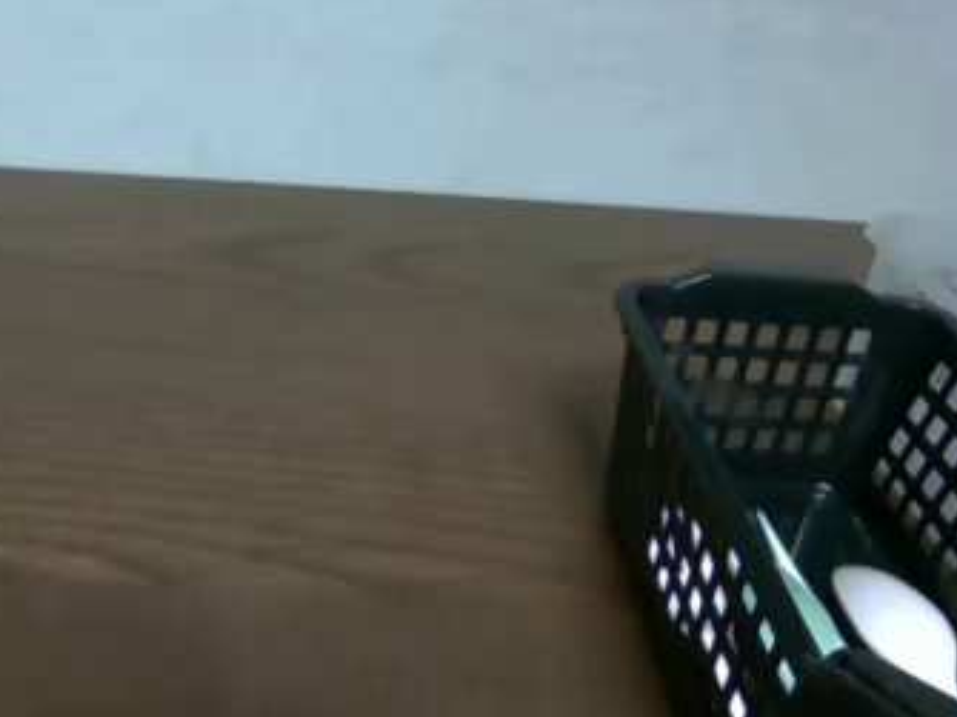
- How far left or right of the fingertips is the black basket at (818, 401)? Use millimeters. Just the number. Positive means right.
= 183
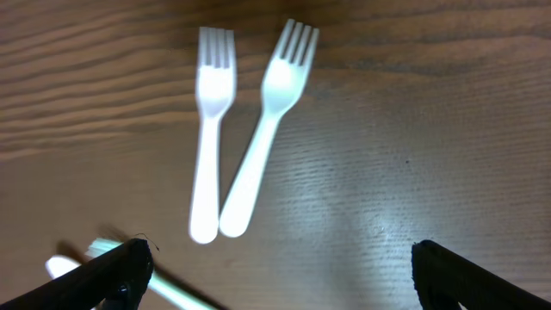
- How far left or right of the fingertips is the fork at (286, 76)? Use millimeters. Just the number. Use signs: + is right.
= 6
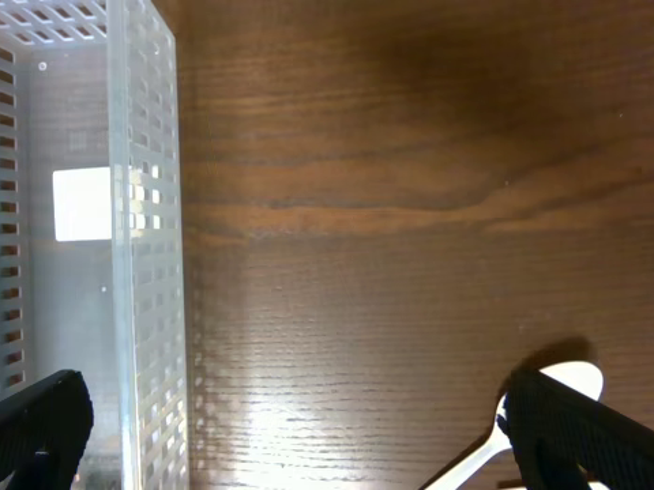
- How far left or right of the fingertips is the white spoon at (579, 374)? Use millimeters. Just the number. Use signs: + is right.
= 155
